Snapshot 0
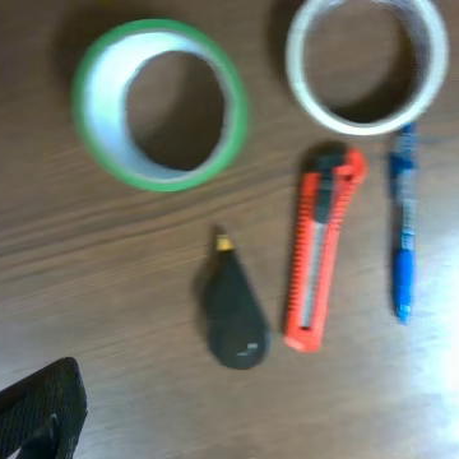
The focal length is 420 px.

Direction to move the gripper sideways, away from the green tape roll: right.
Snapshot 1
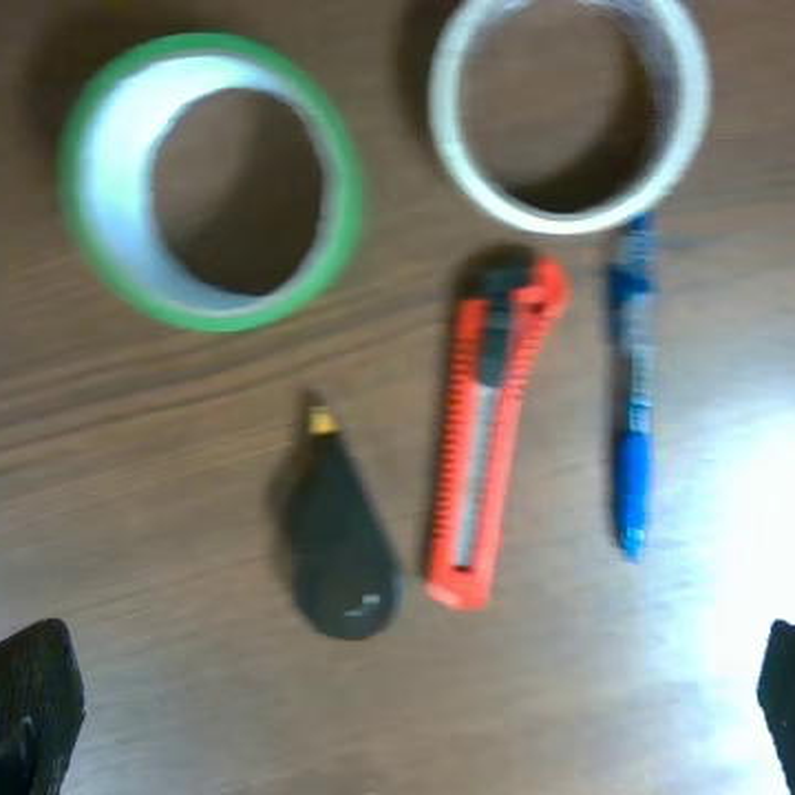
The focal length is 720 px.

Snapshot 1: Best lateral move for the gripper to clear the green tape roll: right.
